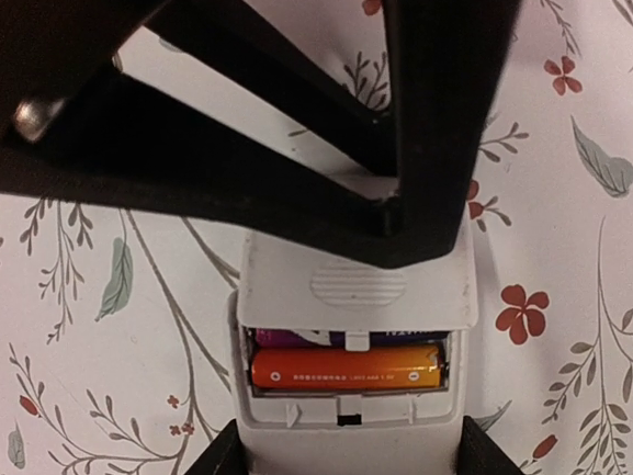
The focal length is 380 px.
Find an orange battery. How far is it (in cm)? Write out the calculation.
Location: (384, 368)
Edge pixels: (252, 371), (441, 366)
Size in the image = √((441 - 252)² + (371 - 366)²) = 189 px
Real size ≈ 4.1 cm
Distance = focal length · real size / size in the image = 380 · 4.1 / 189 = 8.2 cm
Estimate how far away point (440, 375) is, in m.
0.079
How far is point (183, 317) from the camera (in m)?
0.094
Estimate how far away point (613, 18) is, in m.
0.085
